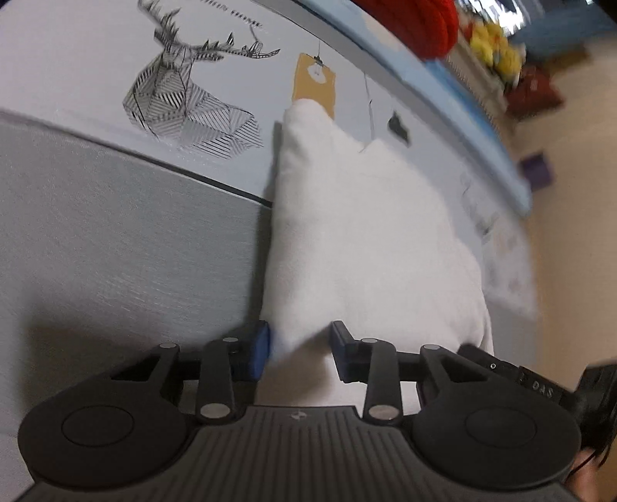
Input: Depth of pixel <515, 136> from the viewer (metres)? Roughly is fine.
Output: Around 1.23 metres.
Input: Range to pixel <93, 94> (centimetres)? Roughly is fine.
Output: Around 13 centimetres.
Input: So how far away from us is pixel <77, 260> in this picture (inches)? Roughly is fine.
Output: Around 5 inches.
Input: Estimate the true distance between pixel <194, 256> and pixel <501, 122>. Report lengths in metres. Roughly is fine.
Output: Around 1.78 metres.
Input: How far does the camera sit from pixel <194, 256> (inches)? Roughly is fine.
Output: Around 6 inches.
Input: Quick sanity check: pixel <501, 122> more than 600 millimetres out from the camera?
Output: Yes.
